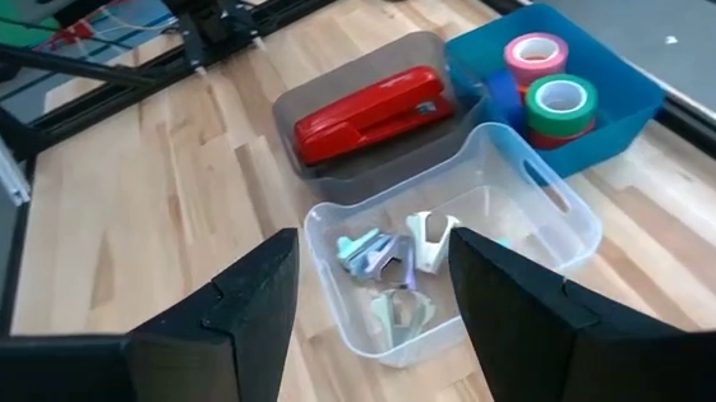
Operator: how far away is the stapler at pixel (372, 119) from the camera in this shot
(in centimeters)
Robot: Its depth is about 44.2 centimeters.
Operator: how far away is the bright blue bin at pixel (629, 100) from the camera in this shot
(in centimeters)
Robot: Its depth is about 37.5 centimeters.
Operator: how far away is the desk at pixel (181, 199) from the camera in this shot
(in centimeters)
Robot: Its depth is about 52.6 centimeters.
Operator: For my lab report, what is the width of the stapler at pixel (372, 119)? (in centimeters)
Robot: That'd be about 6.1 centimeters.
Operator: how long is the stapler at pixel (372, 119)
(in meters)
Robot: Somewhere around 0.172 meters.
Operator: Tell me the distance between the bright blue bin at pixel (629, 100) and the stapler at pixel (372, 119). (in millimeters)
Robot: 242 millimeters
